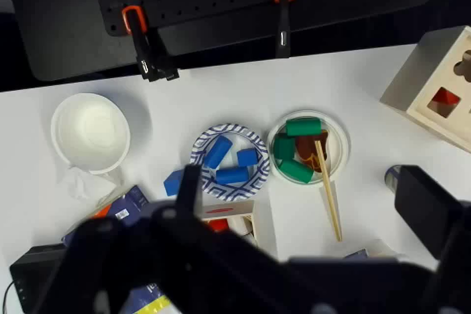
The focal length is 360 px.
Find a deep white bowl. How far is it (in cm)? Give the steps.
Pixel: (65, 131)
Edge pixels: (60, 103), (120, 163)
Apparent size = √((120 - 60)² + (163 - 103)²) = 85 px
Physical size ≈ 15.0 cm
Distance from the camera = focal length × physical size / apparent size = 360 × 15.0 / 85 = 63.5 cm
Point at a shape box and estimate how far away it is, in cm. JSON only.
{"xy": [465, 91], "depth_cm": 53.0}
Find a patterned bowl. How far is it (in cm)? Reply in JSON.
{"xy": [235, 193], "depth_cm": 68.0}
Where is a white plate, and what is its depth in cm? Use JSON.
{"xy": [343, 149], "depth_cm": 68.4}
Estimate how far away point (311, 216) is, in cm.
72.9
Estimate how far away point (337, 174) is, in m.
0.705
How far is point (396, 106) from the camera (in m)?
0.566
